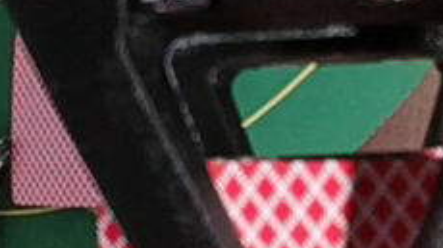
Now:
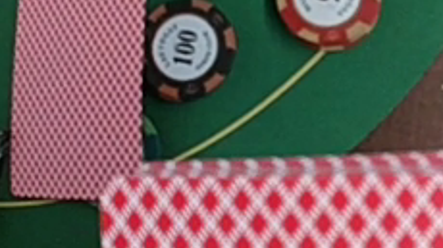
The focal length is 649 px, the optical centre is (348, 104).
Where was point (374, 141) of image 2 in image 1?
[373, 145]
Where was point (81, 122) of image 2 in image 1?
hidden
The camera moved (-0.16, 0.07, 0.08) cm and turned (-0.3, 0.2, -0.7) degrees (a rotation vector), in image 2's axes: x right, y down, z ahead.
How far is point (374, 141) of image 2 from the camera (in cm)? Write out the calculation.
In image 1: (373, 145)
Lens distortion: small
Without the rotation = (373, 145) rotated by (0.3, -0.2, 0.7) degrees = (370, 142)
Shift in x = 370 - 374 = -4 px, too small to triangulate
Depth ≈ 26.0 cm
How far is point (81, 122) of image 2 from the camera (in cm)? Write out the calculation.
In image 1: hidden, so can't triangulate
Depth ≈ 24.7 cm
